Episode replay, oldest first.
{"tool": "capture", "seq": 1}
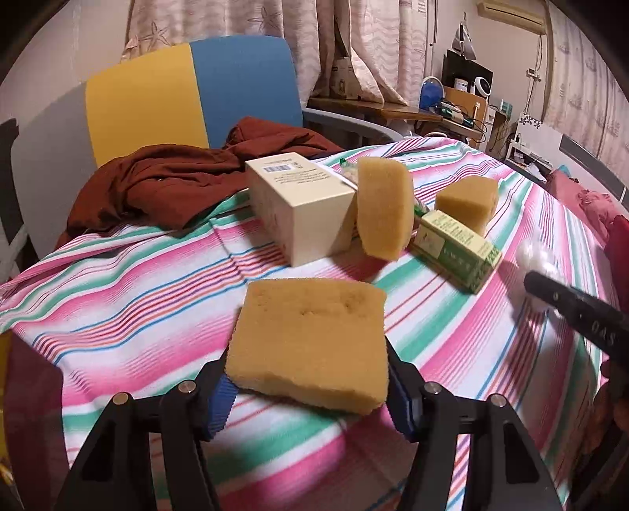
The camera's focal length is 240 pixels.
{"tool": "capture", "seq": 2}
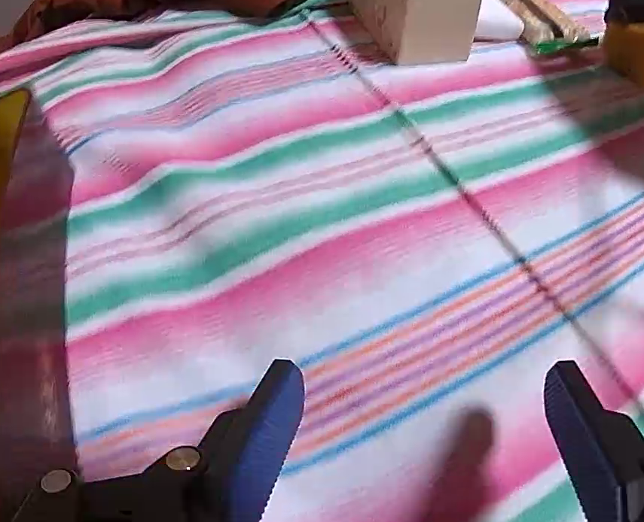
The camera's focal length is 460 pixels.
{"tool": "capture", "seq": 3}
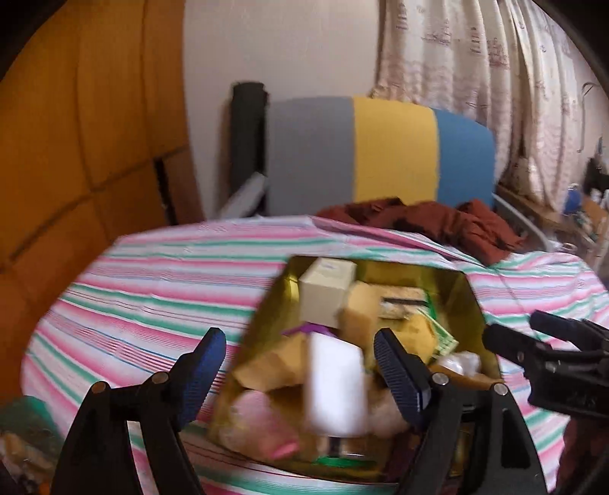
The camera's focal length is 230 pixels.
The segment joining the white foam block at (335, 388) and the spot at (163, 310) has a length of 29.8 centimeters.
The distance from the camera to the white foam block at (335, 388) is 16.7 centimeters.
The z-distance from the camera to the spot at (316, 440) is 16.3 centimeters.
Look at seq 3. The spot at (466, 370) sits 18.6 centimeters from the camera.
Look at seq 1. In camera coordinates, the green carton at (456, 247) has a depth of 15.6 centimeters.
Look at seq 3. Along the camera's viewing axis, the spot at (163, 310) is 32.8 centimeters out.
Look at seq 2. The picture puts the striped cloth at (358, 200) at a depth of 19.3 centimeters.
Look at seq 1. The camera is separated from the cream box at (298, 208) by 13.9 centimeters.
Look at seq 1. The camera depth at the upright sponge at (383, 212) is 14.4 centimeters.
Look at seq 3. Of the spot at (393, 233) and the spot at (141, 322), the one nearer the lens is the spot at (141, 322).
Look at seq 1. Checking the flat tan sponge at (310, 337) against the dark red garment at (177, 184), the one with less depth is the flat tan sponge.
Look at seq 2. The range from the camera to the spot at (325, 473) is 13.3 centimeters.
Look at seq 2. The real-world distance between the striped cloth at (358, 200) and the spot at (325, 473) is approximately 11.0 centimeters.
